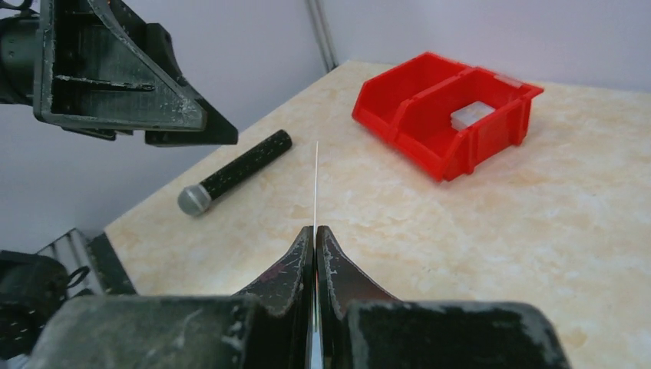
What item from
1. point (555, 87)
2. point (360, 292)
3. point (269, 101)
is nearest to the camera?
point (360, 292)

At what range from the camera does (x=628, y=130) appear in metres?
0.446

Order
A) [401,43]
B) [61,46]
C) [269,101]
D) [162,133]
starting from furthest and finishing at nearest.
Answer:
[269,101] > [401,43] > [162,133] > [61,46]

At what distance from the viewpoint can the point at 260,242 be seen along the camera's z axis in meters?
0.481

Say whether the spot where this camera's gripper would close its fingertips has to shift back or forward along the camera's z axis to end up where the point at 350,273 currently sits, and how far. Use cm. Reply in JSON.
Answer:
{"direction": "back", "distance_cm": 5.8}

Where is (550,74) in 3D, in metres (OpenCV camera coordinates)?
(0.392, -0.195, 0.574)

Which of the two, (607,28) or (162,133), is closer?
(162,133)

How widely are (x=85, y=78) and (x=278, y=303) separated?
7.87 inches

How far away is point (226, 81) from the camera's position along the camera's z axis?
76.5 cm

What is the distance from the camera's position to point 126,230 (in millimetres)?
599

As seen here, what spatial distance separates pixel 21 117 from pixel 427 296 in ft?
2.243

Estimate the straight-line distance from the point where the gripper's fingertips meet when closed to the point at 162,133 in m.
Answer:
0.179

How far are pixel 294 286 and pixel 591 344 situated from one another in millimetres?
329

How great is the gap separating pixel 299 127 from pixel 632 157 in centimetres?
53.4

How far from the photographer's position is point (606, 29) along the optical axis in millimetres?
485

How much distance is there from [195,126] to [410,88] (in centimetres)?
51.6

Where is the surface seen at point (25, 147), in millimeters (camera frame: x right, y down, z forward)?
(-513, -67, 560)

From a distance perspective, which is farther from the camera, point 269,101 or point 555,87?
point 269,101

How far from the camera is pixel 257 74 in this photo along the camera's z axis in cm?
81.1

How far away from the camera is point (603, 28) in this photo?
0.486 m

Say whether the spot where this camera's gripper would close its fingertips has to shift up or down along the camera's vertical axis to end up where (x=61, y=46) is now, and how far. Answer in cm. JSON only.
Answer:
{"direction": "up", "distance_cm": 9.8}

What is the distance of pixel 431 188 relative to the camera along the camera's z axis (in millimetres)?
467

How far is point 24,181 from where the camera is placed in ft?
1.884

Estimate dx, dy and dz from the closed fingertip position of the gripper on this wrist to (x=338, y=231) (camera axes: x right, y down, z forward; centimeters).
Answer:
(2.1, 4.1, 30.6)

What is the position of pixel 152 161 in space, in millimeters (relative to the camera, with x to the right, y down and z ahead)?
(-373, -54, 711)

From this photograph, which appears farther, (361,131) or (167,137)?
(361,131)

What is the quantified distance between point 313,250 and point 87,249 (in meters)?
0.663
